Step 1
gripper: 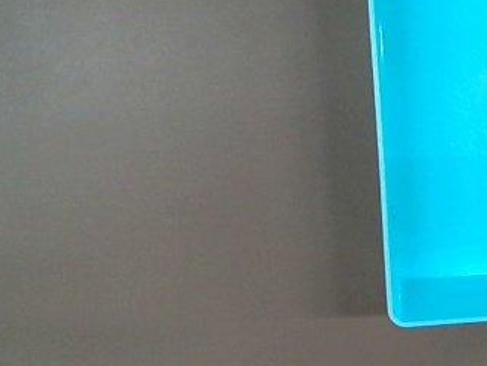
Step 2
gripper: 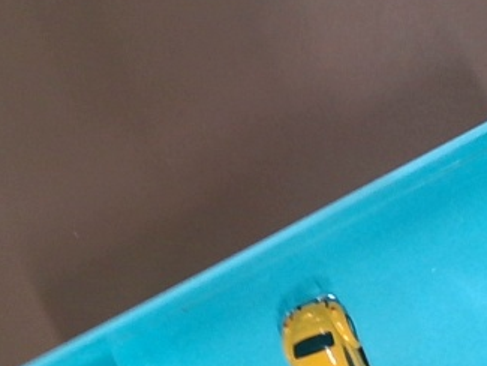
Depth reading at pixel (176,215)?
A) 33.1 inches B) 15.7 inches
B) 15.7 inches
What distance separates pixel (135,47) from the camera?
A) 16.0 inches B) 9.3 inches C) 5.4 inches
A) 16.0 inches
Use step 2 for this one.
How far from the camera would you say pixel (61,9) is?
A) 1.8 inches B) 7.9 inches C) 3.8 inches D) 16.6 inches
D) 16.6 inches
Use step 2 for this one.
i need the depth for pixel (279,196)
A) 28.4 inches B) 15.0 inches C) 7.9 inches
B) 15.0 inches
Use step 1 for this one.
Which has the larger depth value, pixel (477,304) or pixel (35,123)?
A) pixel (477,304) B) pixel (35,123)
B) pixel (35,123)
